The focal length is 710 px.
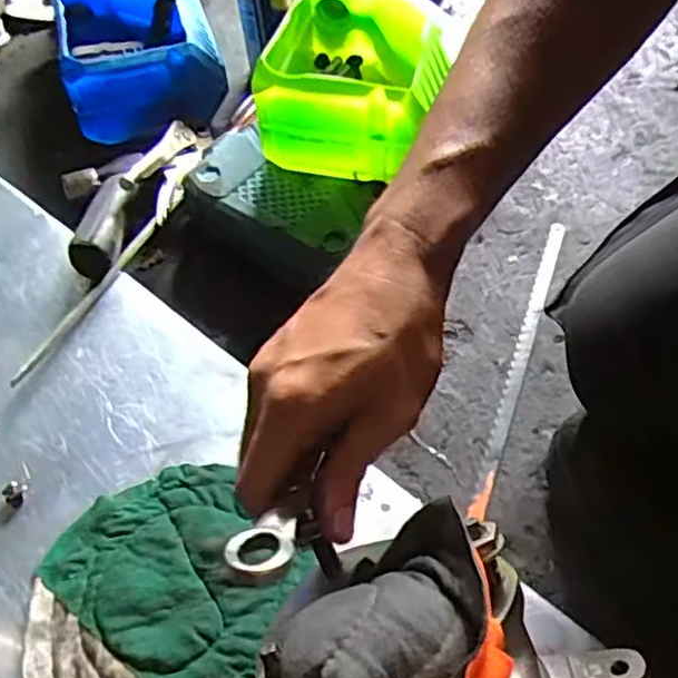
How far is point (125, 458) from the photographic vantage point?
50.8 cm

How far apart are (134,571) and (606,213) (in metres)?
0.51

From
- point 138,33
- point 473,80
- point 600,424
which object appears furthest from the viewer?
point 138,33

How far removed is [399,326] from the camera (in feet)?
0.98

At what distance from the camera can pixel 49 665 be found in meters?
0.43

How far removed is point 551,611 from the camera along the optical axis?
442mm

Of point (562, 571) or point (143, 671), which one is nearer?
point (143, 671)

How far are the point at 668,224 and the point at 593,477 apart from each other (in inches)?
6.85

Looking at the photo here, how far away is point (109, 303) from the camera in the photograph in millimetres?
589

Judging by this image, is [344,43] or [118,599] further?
[344,43]

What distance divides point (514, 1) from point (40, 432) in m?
0.42

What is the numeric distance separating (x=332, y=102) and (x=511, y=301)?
224mm

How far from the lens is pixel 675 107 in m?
0.74

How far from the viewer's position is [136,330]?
1.880ft

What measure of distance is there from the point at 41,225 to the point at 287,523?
0.46 m

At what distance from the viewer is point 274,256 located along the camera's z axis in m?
0.61

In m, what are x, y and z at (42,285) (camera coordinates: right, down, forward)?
(-0.245, -0.044, 0.593)

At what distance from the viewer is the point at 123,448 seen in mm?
512

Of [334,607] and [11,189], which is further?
[11,189]

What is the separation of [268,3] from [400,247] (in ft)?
1.71

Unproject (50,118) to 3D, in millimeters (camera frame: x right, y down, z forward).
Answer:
(-325, -249, 809)

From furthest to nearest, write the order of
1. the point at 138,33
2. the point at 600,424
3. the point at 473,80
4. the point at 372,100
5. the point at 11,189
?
the point at 138,33 → the point at 11,189 → the point at 372,100 → the point at 600,424 → the point at 473,80

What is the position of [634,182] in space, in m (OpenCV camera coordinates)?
(0.288, -0.153, 0.685)
